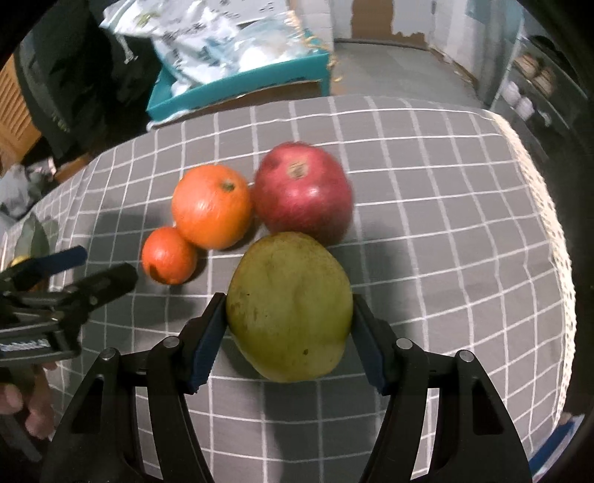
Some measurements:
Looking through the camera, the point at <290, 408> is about 12.8 cm away.
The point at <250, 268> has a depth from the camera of 10.3 cm.
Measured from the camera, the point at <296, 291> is 9.0 cm away.
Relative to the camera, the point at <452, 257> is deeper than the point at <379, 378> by 8.6 cm.
